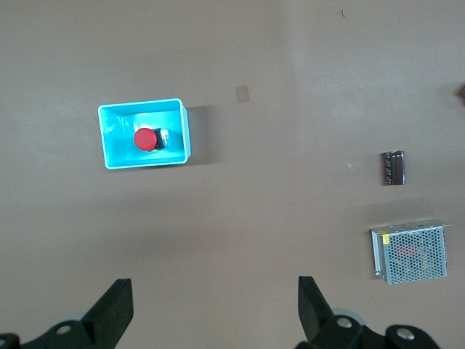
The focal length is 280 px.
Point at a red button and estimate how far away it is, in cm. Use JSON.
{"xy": [145, 139], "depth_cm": 46.7}
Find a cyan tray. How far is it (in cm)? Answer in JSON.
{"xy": [110, 139], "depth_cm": 49.4}
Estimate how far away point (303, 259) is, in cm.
56.1
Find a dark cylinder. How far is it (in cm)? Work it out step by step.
Location: (394, 168)
Edges: (392, 151), (394, 185)
Span in the image = √((394 − 392)² + (185 − 151)²) = 34 px
Physical span ≈ 6.2 cm
Depth = focal length × physical span ÷ span in the image = 280 × 6.2 ÷ 34 = 51.1 cm
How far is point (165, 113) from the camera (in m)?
0.537
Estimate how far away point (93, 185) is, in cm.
55.9
